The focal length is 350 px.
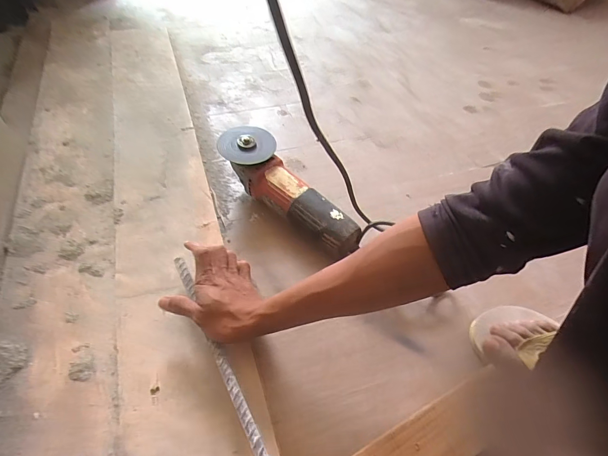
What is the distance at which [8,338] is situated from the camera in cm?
41.2

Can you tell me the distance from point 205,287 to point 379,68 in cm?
77.2

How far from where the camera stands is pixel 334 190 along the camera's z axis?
624 mm

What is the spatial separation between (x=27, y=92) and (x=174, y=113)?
28.2cm

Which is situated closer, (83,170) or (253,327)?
(253,327)

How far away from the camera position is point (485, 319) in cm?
46.3

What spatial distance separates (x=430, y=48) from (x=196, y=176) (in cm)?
82.8

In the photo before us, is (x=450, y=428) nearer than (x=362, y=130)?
Yes

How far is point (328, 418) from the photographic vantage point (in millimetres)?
395

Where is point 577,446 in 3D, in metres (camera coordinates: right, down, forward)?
(0.298, 0.238, 0.384)

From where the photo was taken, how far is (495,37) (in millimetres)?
1108

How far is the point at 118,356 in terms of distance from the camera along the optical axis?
1.349 feet

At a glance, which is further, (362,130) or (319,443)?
(362,130)

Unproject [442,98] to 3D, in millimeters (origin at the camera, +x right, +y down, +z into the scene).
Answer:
(338, -316, 859)

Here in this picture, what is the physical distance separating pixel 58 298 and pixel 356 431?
0.400 m

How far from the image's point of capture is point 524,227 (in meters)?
0.271

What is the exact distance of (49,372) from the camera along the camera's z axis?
396 mm

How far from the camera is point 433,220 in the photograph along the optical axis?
320 mm

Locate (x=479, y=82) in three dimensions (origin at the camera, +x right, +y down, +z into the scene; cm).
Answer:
(45.3, -37.5, 90.9)

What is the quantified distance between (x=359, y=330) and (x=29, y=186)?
0.561 metres

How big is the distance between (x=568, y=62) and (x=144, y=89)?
120.8 cm

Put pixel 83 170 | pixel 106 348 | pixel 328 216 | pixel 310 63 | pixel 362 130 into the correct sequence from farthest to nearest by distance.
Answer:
pixel 310 63, pixel 362 130, pixel 83 170, pixel 328 216, pixel 106 348

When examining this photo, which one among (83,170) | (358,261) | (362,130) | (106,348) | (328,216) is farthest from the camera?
(362,130)
